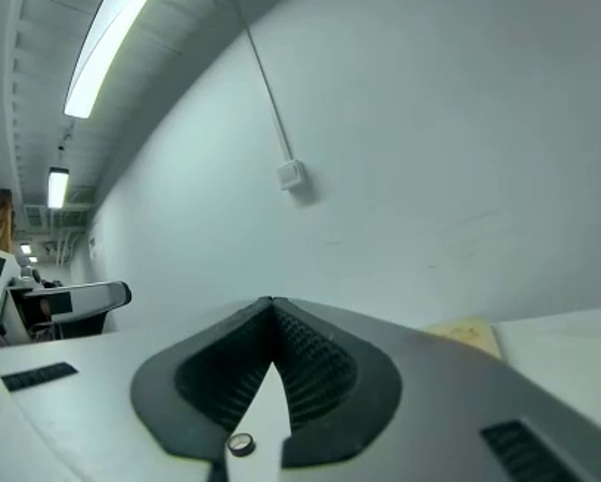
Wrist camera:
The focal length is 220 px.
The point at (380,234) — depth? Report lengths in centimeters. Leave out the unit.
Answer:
66.9
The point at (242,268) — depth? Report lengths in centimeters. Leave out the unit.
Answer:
98.4
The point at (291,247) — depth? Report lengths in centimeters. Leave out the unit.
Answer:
83.7
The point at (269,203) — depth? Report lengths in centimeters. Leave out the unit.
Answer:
86.5
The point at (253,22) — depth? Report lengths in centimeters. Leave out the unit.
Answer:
77.5
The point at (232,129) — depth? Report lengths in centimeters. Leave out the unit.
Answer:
92.3
